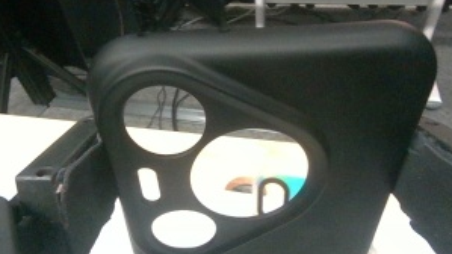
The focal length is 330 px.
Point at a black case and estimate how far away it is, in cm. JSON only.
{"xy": [324, 83], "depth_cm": 7.2}
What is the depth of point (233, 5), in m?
2.080
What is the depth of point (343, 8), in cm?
193.6
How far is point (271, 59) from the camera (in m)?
0.070
